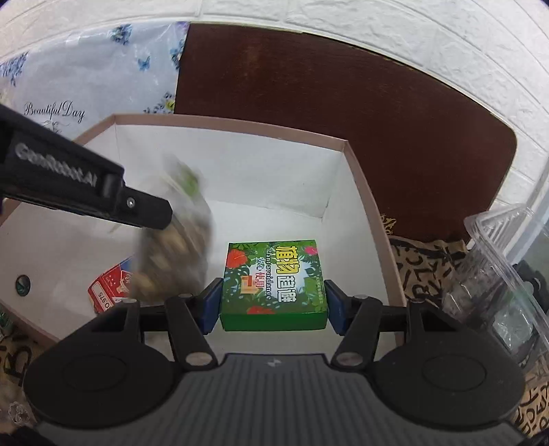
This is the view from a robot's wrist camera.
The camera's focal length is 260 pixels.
The spot at pixel (108, 269) has a depth from the camera of 23.8 cm.
The spot at pixel (301, 215) lies at roughly 34.9 cm from the camera.
The picture puts the spot at pixel (187, 142) at a depth of 29.2 cm.
Measured from the camera, the spot at pixel (240, 305) is 11.9 cm away.
The camera's distance to the spot at pixel (458, 44) comes out to 22.0 cm.
From the lens, the spot at pixel (191, 152) is about 30.0 cm away.
As far as I can tell, the spot at pixel (86, 98) is 25.6 cm from the camera.
A string stretched from the spot at pixel (240, 305) to the spot at pixel (86, 98) would measure 36.0 cm.
